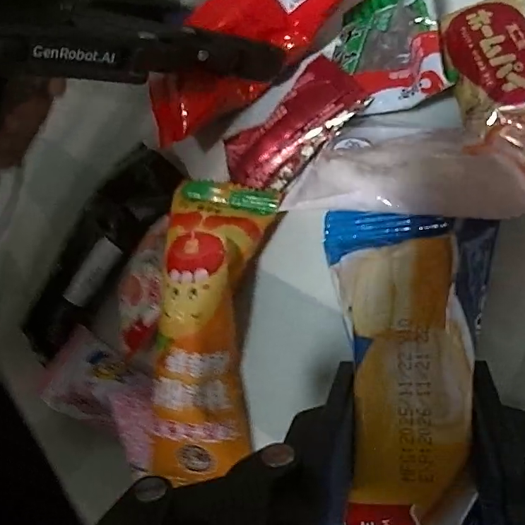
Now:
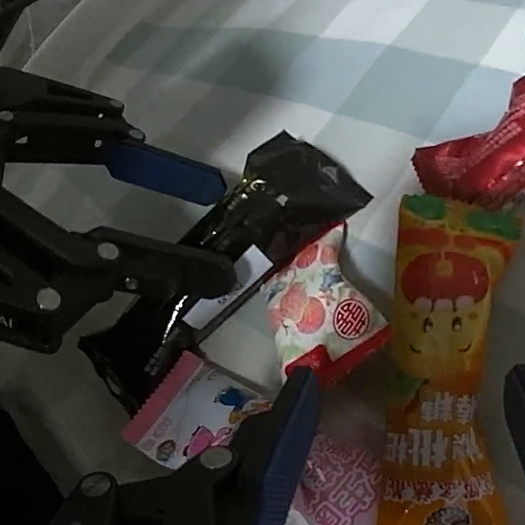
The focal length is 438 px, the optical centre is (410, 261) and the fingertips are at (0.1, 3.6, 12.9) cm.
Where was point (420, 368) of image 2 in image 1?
[168, 329]
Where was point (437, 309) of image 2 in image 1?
[183, 281]
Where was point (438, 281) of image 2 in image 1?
[185, 257]
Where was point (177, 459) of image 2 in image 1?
[63, 408]
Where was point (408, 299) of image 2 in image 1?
[168, 273]
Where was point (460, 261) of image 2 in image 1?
[204, 239]
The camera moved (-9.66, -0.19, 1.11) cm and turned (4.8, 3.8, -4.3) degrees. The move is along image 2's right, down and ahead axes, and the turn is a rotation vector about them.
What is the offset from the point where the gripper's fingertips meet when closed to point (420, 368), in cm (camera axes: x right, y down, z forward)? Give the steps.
Match in image 1: (168, 329)
Lens distortion: too large to triangulate
Depth by eye ~ 12.2 cm
Right of the camera = (x - centre x) * depth / focal length = (420 - 410) * 12.2 / 438 = 0.3 cm
Down from the camera = (y - centre y) * depth / focal length = (368 - 261) * 12.2 / 438 = 3.0 cm
Offset = (right, down, depth) - fingertips = (0.3, 3.0, 12.2) - (0.1, 3.6, 12.9) = (0.2, -0.6, -0.7) cm
Between the fingers? yes
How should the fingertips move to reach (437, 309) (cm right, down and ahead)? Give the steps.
Match in image 1: (183, 281)
Lens distortion: too large to triangulate
Depth by eye ~ 12.4 cm
Right of the camera = (x - centre x) * depth / focal length = (437 - 410) * 12.4 / 438 = 0.8 cm
Down from the camera = (y - centre y) * depth / focal length = (309 - 261) * 12.4 / 438 = 1.4 cm
Offset = (right, down, depth) - fingertips = (0.8, 1.4, 12.4) - (0.1, 3.6, 12.9) = (0.7, -2.2, -0.5) cm
Between the fingers? no
